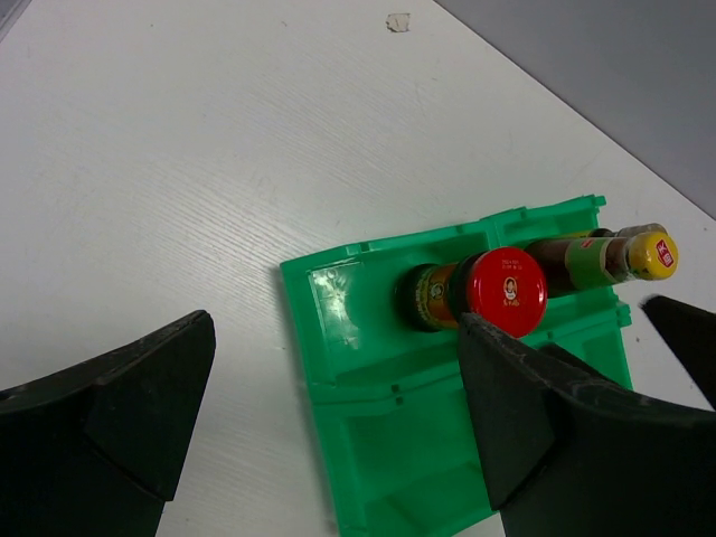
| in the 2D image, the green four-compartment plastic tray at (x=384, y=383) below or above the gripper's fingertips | Below |
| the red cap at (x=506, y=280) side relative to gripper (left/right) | Right |
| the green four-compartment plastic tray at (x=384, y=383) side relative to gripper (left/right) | Right |
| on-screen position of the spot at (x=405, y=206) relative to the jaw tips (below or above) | Above |
